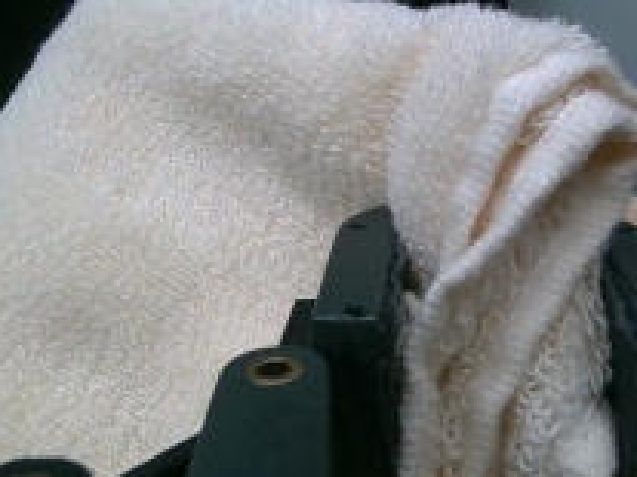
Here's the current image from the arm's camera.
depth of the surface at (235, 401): 67 mm
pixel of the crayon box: no crayon box in view
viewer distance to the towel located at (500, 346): 81 mm
